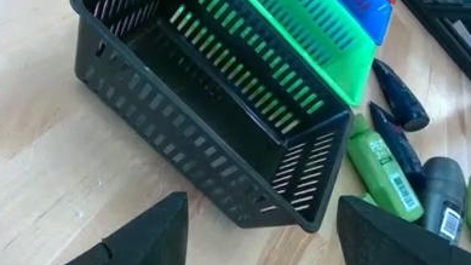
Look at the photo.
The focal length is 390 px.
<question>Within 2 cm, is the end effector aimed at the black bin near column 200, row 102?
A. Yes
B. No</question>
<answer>B</answer>
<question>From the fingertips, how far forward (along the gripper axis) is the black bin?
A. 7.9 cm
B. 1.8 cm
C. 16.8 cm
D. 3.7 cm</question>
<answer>C</answer>
